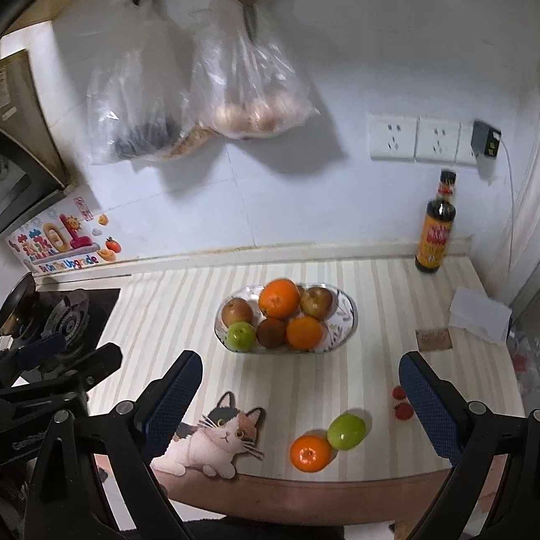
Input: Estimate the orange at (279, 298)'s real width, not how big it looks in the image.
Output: about 7.3 centimeters
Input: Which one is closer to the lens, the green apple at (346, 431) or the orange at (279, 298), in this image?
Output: the green apple
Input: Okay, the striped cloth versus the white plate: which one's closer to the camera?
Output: the white plate
